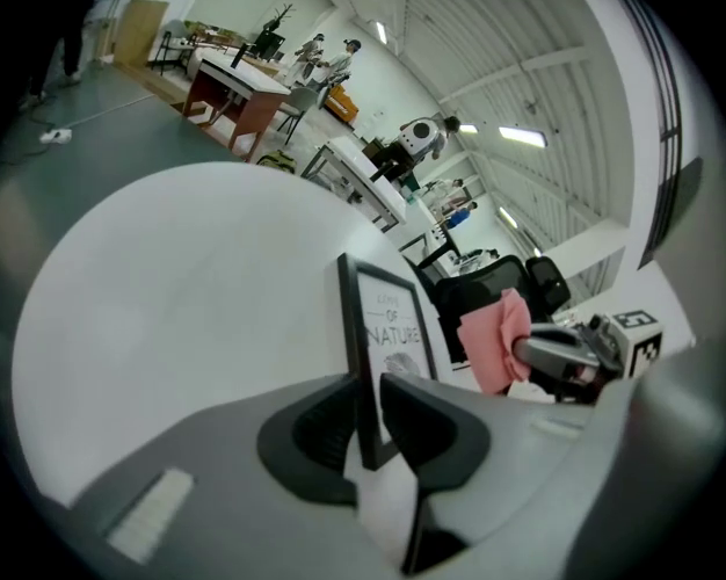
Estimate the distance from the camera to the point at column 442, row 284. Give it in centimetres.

110.3 centimeters

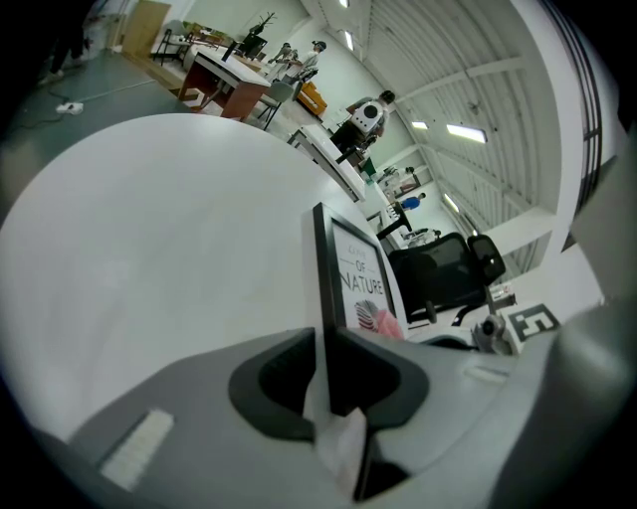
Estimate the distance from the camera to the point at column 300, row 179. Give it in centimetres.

17.9 centimeters

